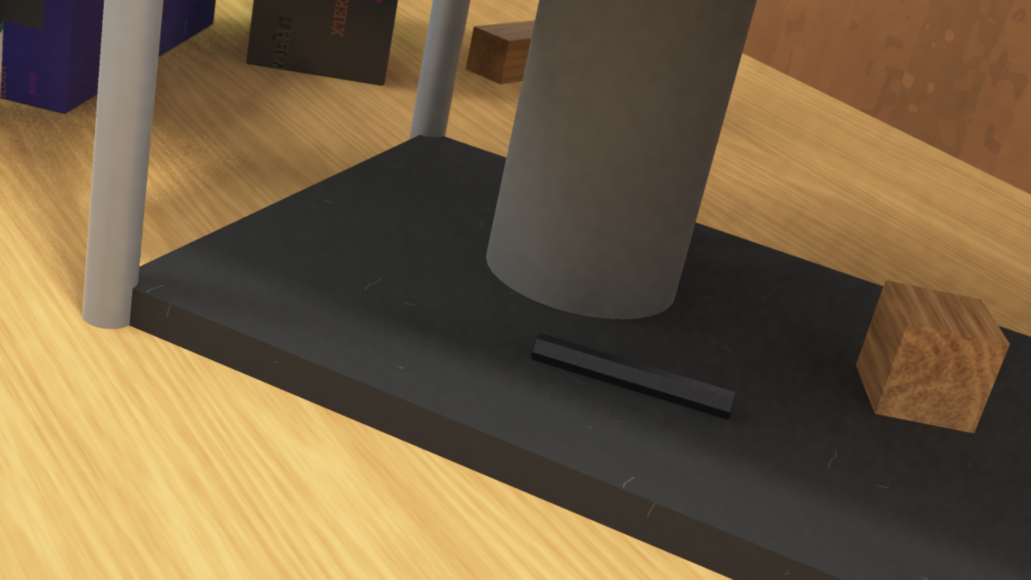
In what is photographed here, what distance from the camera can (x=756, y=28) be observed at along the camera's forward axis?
1019 mm

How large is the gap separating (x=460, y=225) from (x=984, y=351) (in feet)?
0.638

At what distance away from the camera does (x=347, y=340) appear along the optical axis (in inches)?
16.27

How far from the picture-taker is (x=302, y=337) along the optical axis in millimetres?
409

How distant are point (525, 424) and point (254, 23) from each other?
357mm

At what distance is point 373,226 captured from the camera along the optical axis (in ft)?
1.625

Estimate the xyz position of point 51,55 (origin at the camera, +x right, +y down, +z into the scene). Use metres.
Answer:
(-0.193, -0.097, 0.561)

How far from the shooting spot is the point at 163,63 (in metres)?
0.657

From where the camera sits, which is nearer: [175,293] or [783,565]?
[783,565]

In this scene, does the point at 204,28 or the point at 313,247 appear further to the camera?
the point at 204,28

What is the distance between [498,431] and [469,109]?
33.2 cm

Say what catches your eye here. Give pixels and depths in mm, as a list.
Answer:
- cube [930,357]: 430 mm

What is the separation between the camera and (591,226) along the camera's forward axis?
44.9 cm

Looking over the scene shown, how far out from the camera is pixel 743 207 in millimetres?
635

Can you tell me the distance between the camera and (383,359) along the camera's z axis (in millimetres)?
407

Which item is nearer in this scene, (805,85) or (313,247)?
(313,247)

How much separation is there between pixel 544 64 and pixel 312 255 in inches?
4.03

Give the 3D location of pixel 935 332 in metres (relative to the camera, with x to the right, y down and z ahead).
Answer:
(0.133, 0.013, 0.426)
